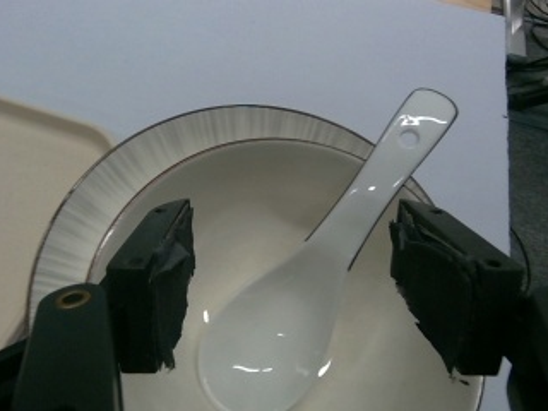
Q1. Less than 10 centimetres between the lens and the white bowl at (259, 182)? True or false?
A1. false

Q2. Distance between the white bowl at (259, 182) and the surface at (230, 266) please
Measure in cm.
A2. 4.0

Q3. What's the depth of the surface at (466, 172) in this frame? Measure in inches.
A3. 9.2

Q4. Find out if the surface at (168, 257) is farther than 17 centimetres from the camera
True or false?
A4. false

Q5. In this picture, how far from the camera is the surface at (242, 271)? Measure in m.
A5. 0.163

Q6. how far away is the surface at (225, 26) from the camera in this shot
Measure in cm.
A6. 29.0

